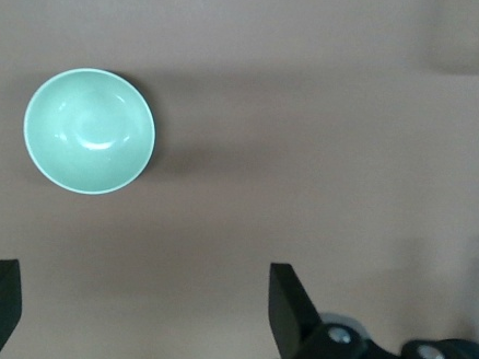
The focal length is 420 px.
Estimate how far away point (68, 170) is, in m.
0.470
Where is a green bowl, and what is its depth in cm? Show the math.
Location: (89, 129)
Opposite edges: (42, 84), (136, 177)
Size in pixels = √((136 - 42)² + (177 - 84)²) = 132 px
True size ≈ 13.9 cm
Depth = focal length · true size / size in pixels = 420 · 13.9 / 132 = 44.2 cm
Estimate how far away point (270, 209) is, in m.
0.513
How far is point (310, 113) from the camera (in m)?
0.484
